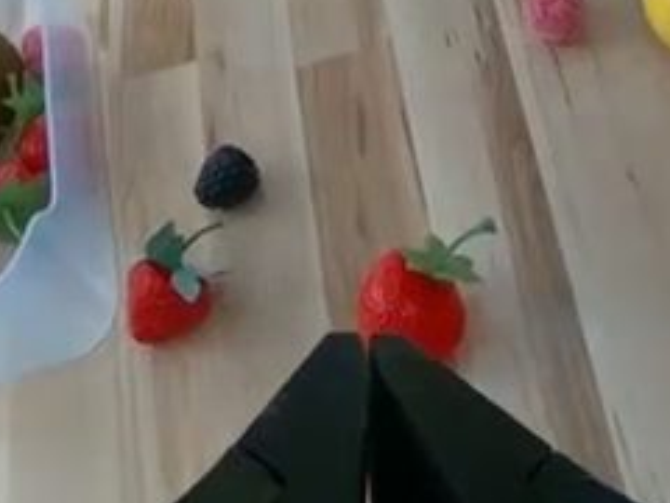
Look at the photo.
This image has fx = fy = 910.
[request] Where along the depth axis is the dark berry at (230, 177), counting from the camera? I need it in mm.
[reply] About 347 millimeters.
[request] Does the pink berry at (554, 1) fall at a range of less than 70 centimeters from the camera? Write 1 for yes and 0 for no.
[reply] 1
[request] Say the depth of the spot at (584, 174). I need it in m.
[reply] The spot at (584, 174) sits about 0.326 meters away.
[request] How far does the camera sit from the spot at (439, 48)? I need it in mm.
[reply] The spot at (439, 48) sits about 363 millimeters away.
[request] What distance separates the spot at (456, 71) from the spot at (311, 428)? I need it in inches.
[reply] About 11.7 inches.
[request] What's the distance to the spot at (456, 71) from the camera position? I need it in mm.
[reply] Approximately 357 millimeters.
